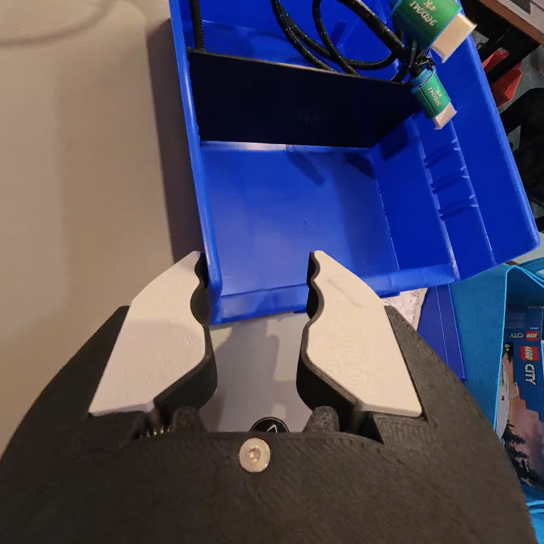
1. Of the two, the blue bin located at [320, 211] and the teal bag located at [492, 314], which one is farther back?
teal bag
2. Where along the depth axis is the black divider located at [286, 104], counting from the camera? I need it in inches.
7.8
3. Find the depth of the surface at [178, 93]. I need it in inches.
8.9
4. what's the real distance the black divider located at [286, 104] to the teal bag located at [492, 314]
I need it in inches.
19.7
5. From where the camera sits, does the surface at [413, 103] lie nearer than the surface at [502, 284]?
Yes
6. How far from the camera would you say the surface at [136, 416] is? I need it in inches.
2.3
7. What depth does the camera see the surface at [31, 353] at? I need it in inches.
6.3
